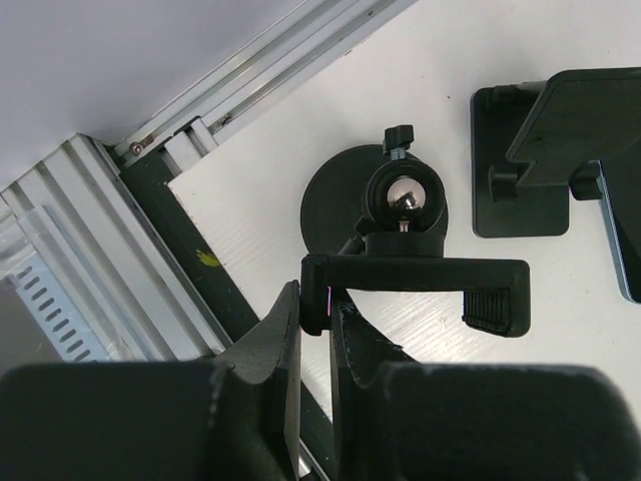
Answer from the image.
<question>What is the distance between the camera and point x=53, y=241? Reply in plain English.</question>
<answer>Seen from the camera, point x=53, y=241 lies at a depth of 33.6 centimetres.</answer>
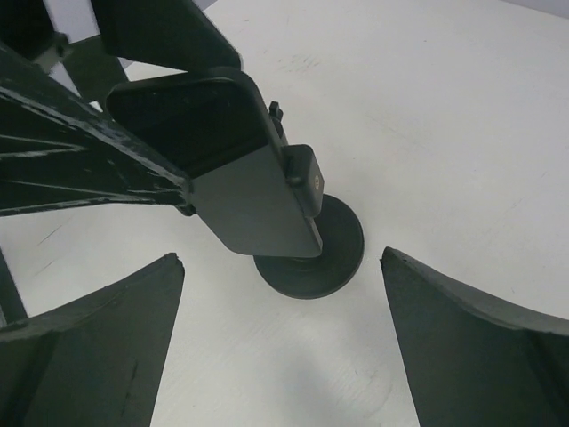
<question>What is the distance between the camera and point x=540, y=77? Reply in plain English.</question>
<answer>Seen from the camera, point x=540, y=77 lies at a depth of 38.5 centimetres.</answer>
